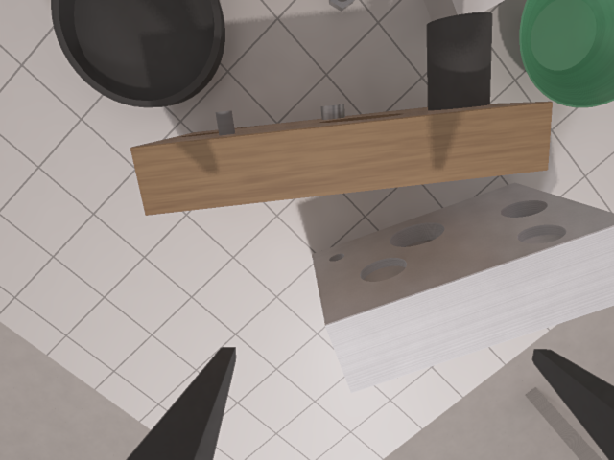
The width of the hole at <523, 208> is 1 in.
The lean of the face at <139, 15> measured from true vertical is 90°.
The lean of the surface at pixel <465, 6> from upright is 90°.
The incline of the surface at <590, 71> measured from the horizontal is 52°.
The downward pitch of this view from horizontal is 73°.
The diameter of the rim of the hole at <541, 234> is 1 in.
